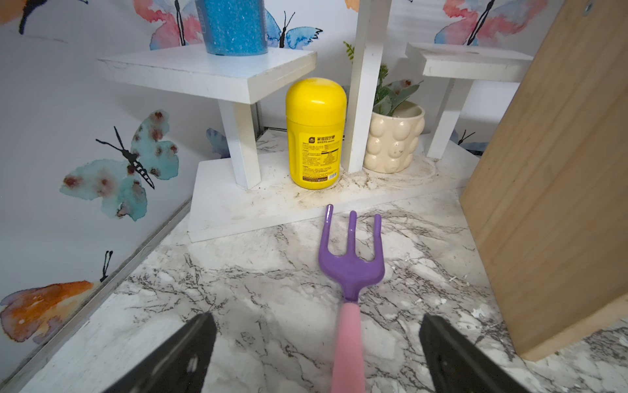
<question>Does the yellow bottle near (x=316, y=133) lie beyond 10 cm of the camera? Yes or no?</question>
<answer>Yes.</answer>
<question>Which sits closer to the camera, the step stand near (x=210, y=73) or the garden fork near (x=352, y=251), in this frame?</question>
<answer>The step stand.</answer>
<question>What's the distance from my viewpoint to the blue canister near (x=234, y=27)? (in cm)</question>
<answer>Approximately 20.5 cm.</answer>
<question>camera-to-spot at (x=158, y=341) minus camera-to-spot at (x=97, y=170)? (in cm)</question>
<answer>Approximately -9.2 cm.</answer>
